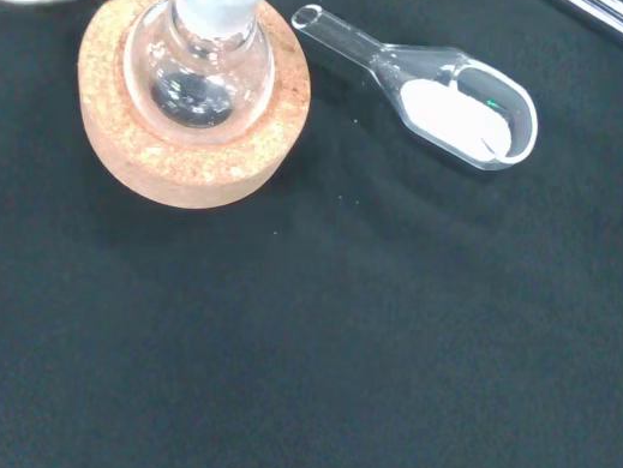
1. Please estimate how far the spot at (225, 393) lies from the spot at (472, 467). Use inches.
3.8
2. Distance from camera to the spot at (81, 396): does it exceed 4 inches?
yep
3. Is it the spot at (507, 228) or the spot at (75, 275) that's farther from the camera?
spot at (507, 228)
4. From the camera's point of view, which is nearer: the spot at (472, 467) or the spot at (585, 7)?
spot at (472, 467)
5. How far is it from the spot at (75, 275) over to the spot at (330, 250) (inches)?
3.7
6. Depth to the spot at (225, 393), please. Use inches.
10.0
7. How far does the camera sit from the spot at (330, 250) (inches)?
11.0
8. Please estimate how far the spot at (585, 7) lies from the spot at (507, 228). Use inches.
4.6
